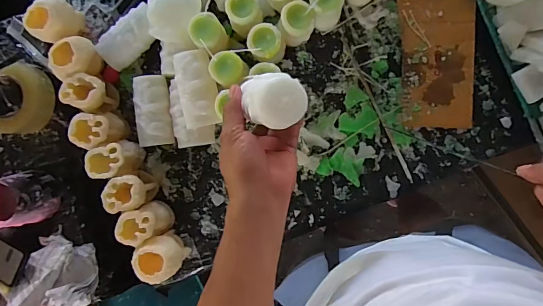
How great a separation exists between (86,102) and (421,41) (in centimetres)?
58.4

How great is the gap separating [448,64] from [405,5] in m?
0.123

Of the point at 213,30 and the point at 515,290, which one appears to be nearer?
the point at 515,290

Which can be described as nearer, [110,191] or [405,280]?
[405,280]

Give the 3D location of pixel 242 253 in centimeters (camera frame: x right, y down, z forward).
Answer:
(-2.9, 10.1, 38.4)

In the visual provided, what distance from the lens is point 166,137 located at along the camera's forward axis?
2.198 feet

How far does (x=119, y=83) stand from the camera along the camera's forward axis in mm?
728

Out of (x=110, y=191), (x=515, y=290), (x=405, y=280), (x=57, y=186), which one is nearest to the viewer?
(x=515, y=290)

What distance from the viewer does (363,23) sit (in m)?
0.661

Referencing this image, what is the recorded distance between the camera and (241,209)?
15.21 inches

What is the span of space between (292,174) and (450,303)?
18.5 centimetres

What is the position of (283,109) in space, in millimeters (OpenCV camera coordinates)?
(12, -42, 362)

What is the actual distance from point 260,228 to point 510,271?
21.7 cm

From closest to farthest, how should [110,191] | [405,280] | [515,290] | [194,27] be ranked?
1. [515,290]
2. [405,280]
3. [194,27]
4. [110,191]

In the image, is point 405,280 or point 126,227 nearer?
point 405,280

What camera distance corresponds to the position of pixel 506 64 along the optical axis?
611 millimetres

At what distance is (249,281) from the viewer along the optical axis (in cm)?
38.1

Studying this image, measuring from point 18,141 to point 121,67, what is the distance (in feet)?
0.926

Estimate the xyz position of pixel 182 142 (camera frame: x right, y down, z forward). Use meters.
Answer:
(-0.157, -0.018, 0.666)

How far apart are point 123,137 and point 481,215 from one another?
1.187 m

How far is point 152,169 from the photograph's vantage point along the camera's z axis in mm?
711

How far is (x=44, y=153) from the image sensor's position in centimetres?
75.8

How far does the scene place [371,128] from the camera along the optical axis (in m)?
0.657
